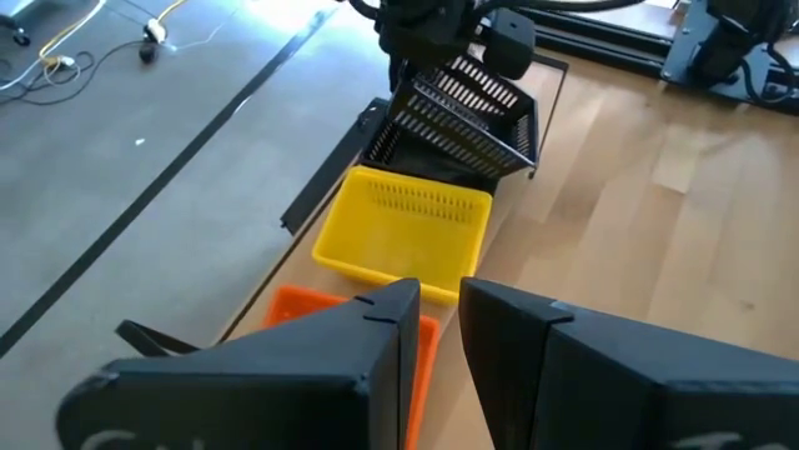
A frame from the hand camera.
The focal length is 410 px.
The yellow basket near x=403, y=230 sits 0.350 meters from the gripper's fingertips.
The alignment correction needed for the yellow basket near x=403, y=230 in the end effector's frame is 0.011 meters left and 0.102 meters down.
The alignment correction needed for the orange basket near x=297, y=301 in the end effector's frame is 0.113 meters left and 0.143 meters down.
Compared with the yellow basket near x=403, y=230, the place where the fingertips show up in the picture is lower.
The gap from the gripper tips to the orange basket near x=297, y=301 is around 0.306 meters.
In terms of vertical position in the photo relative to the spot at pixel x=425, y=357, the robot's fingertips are further up.
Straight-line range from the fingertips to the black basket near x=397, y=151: 0.433 meters.
